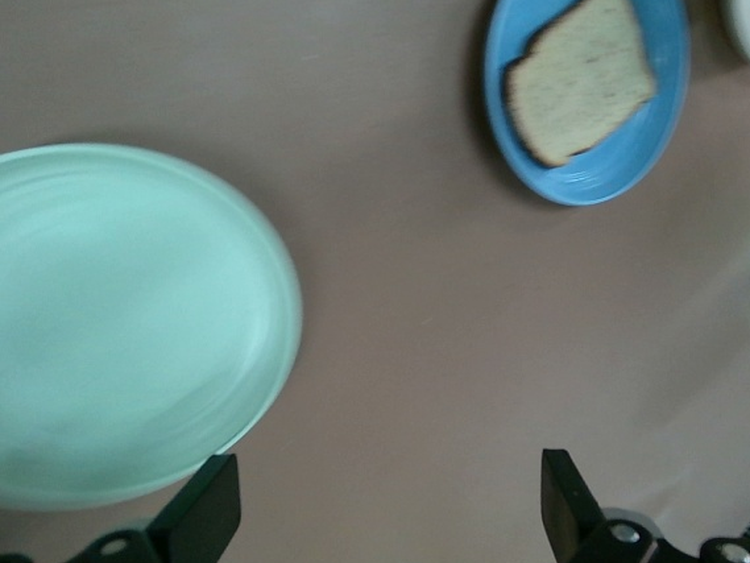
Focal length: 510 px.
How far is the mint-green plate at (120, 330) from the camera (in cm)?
29.9
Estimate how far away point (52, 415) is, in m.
0.28
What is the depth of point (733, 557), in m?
0.09
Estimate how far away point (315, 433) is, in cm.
37.5
